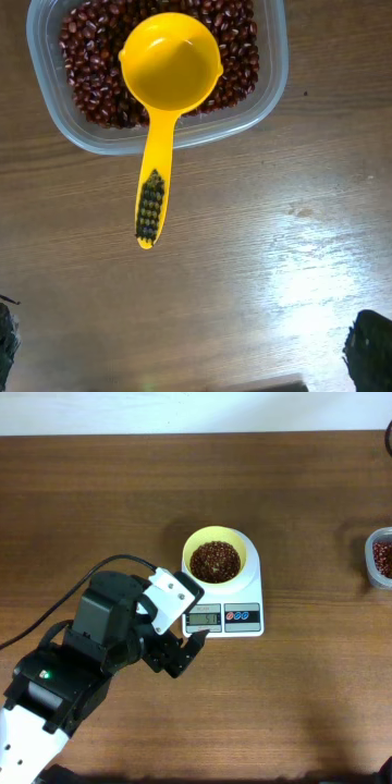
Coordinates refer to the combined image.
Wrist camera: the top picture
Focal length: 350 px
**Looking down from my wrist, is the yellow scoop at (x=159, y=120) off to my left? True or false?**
true

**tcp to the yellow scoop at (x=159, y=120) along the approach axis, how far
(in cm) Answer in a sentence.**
The gripper's remaining advance to be level with the yellow scoop at (x=159, y=120) is 16.0 centimeters.

